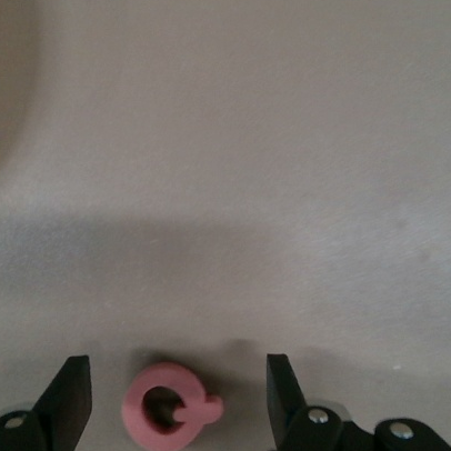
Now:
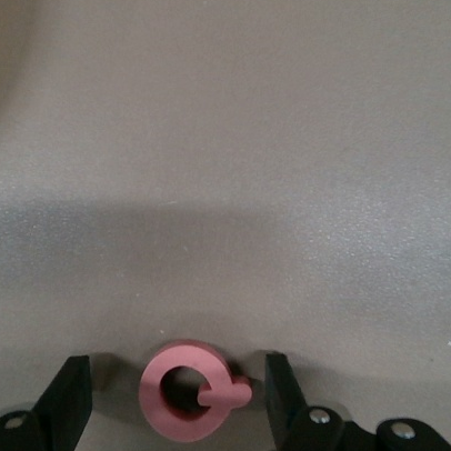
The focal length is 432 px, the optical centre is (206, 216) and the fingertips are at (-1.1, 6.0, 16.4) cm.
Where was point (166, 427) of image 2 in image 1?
[145, 439]
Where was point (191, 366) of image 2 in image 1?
[169, 386]
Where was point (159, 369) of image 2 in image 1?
[141, 387]
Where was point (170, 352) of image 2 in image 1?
[152, 372]
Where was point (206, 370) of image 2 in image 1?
[182, 390]
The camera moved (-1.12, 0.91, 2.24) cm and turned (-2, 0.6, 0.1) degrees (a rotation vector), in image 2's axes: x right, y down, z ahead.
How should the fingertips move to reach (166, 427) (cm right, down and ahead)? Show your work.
Match in image 1: (145, 439)
Lens distortion: small
With the camera's turn undone = (145, 439) rotated by (2, -0.6, -0.1) degrees = (142, 421)
Shift in x = 142 − 166 = -24 px
Pixels from centre = 142 − 206 = -64 px
Depth = (focal length × move right − pixels from centre × move ahead) / shift = (432 × (-1.12) − (-64) × 2.24) / (-24) = (-483.84 − (-143.36)) / (-24) = -340.48 / (-24) = 14.2 cm
Right of the camera = (x − centre x) × depth / focal length = (166 − 206) × 14.2 / 432 = -1.3 cm
Down from the camera = (y − centre y) × depth / focal length = (427 − 216) × 14.2 / 432 = 6.9 cm
Offset = (right, down, depth) − fingertips = (-1.3, 6.9, 14.2) − (-1.1, 6.0, 16.4) = (-0.2, 0.9, -2.2) cm
Between the fingers? yes
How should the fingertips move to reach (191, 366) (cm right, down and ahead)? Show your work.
Match in image 1: (169, 386)
Lens distortion: small
With the camera's turn undone = (169, 386) rotated by (2, -0.6, -0.1) degrees = (165, 369)
Shift in x = 165 − 191 = -26 px
Pixels from centre = 165 − 206 = -41 px
Depth = (focal length × move right − pixels from centre × move ahead) / shift = (432 × (-1.12) − (-41) × 2.24) / (-26) = (-483.84 − (-91.84)) / (-26) = -392 / (-26) = 15.1 cm
Right of the camera = (x − centre x) × depth / focal length = (191 − 206) × 15.1 / 432 = -0.5 cm
Down from the camera = (y − centre y) × depth / focal length = (366 − 216) × 15.1 / 432 = 5.2 cm
Offset = (right, down, depth) − fingertips = (-0.5, 5.2, 15.1) − (-1.1, 6.0, 16.4) = (0.6, -0.8, -1.3) cm
Between the fingers? yes
